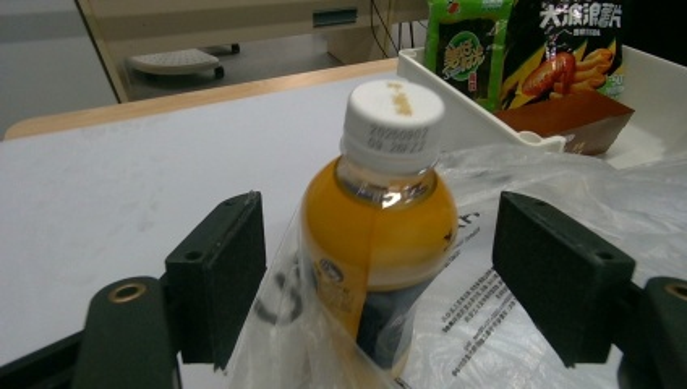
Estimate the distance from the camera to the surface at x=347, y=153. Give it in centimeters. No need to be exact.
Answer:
11
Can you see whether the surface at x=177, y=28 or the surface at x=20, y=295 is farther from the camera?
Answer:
surface at x=177, y=28
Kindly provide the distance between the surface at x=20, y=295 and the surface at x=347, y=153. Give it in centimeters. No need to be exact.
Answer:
26
